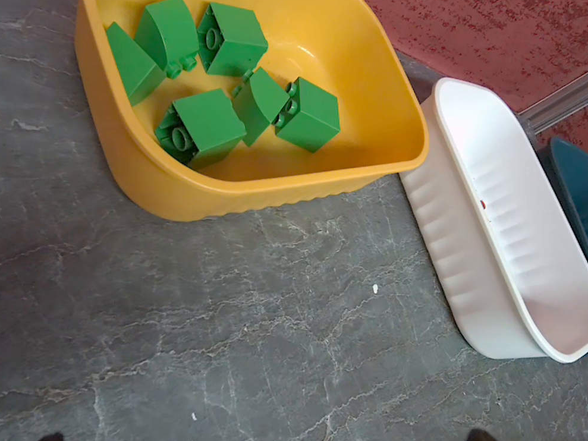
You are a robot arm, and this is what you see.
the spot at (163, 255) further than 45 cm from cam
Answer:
No.
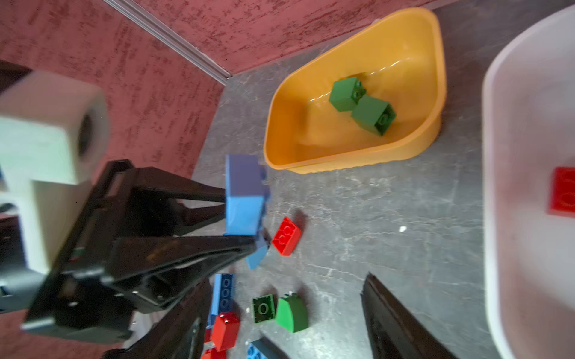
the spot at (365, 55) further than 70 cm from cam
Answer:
No.
